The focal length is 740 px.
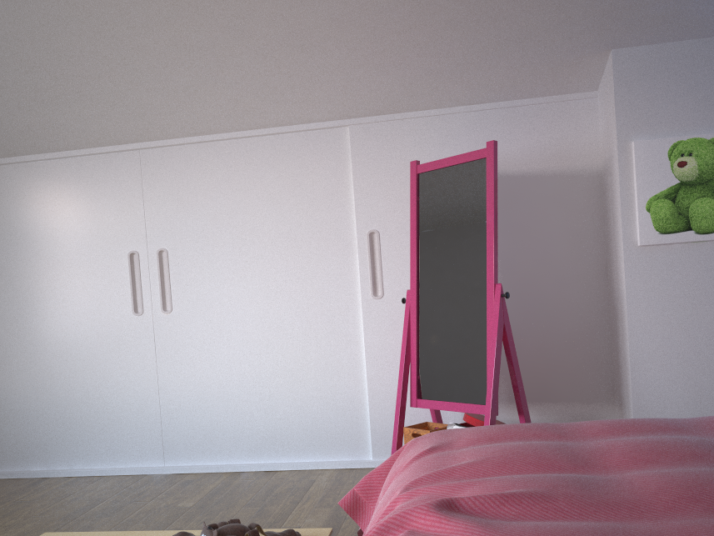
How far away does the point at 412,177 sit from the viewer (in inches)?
137

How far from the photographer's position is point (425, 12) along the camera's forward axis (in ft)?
9.53

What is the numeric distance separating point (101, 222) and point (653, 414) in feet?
9.49

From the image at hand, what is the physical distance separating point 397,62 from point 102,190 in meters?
1.76

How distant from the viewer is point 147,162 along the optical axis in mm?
3920

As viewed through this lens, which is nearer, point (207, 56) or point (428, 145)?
point (207, 56)

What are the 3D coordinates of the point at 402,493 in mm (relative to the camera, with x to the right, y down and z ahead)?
(108, 531, 1714)

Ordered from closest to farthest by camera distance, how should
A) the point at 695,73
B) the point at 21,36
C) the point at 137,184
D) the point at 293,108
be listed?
1. the point at 21,36
2. the point at 695,73
3. the point at 293,108
4. the point at 137,184

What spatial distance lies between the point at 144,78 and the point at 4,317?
1.68 meters

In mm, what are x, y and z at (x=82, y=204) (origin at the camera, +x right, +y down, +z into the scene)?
(-1480, -342, 3969)

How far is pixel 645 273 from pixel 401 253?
3.72ft

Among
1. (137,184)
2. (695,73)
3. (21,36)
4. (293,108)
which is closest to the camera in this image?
(21,36)

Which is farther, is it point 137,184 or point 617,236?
point 137,184

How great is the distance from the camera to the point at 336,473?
3.63 meters

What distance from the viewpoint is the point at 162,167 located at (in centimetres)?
391

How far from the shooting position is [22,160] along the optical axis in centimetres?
399

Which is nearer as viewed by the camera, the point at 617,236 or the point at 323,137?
the point at 617,236

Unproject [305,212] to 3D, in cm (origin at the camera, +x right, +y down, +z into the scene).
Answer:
(-27, -28, 380)

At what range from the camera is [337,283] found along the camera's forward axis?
12.4 ft

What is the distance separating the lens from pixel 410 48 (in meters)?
3.15

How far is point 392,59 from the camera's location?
3225 mm

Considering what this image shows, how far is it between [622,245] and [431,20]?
48.8 inches

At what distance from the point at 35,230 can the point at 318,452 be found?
6.43 feet
